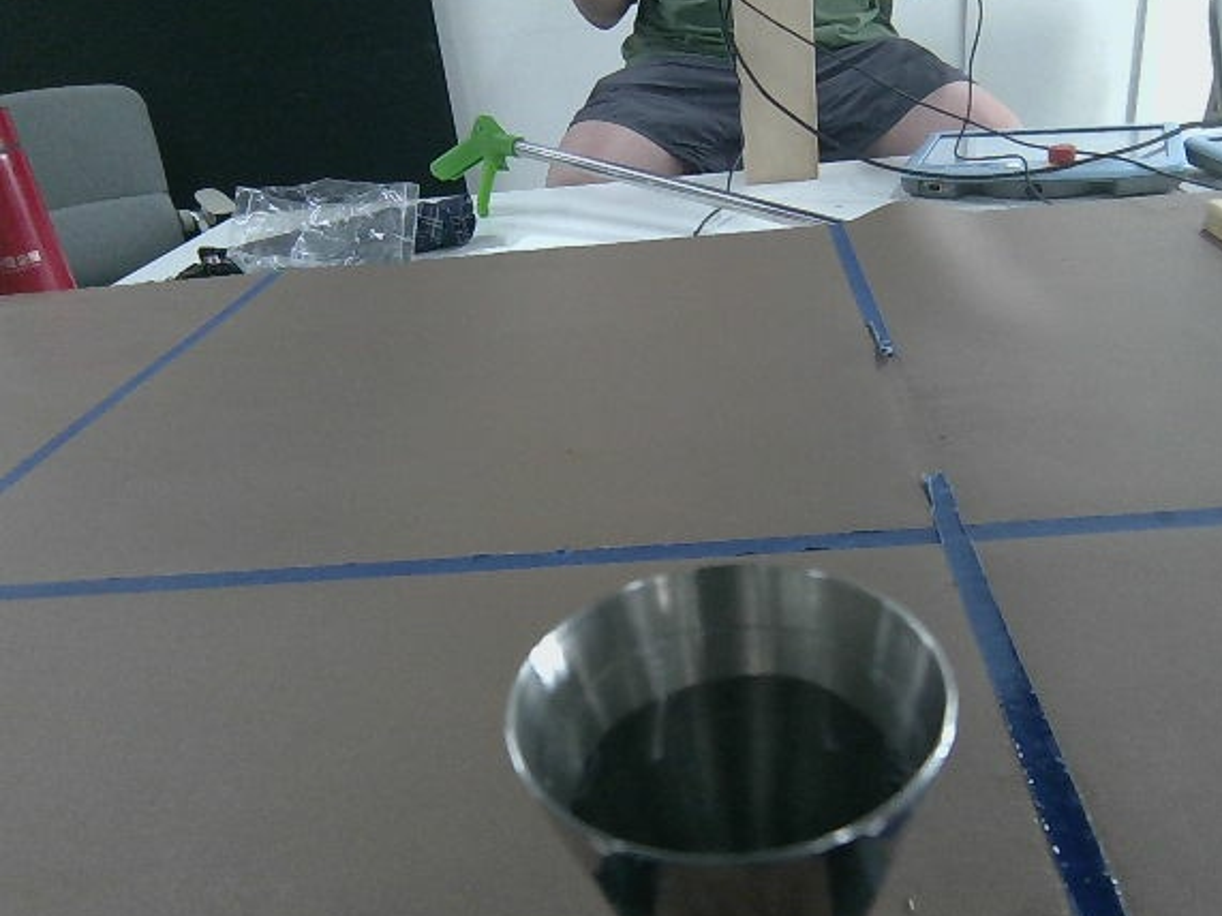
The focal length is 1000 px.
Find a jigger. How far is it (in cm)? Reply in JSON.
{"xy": [730, 733], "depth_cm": 13.0}
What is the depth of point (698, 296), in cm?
58.5
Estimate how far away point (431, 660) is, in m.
0.307
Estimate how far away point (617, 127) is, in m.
1.422
